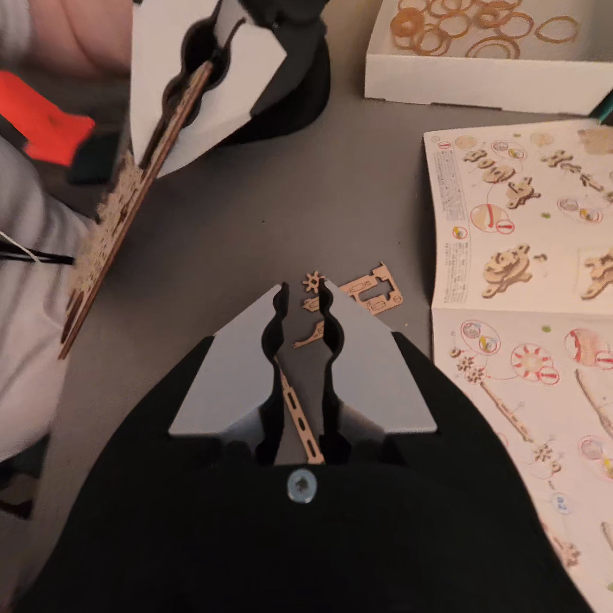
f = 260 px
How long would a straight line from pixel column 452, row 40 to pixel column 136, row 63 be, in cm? ~26.3 centimetres
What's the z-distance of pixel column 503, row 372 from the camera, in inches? The camera is 6.2 inches from pixel column 503, row 372.
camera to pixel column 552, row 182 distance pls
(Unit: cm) Estimated at 17.1 centimetres.
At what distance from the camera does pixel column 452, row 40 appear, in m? 0.226 metres.
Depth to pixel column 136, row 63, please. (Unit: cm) That's 12.1 centimetres.
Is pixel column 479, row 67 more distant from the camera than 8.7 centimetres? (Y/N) Y
